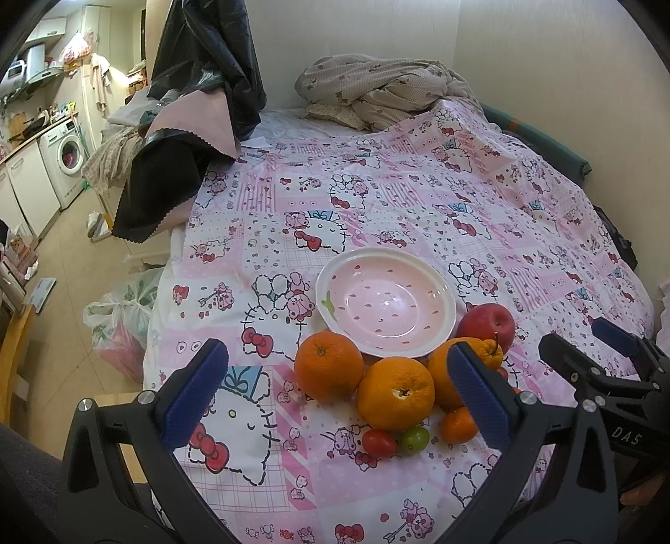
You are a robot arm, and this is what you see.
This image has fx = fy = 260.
Question: Quick check: how far is the crumpled blanket near (377,92) from the pink strawberry-print plate near (443,293)?
1. 93 cm 2. 350 cm 3. 180 cm
Answer: 1

Question: Tell me how far it is between the bumpy stemmed citrus near (439,368) and the red apple near (487,324).
1. 10 cm 2. 6 cm
Answer: 1

Question: Checking: how far is the pink strawberry-print plate near (443,293) from my camera right now?
1. 37 cm 2. 57 cm
Answer: 1

Question: How far from the camera would you say the red apple near (487,324) is?
1. 14 cm 2. 28 cm
Answer: 2

Question: Is the spot at (294,257) in front of the crumpled blanket near (377,92), as seen from the camera?
1. No 2. Yes
Answer: 2

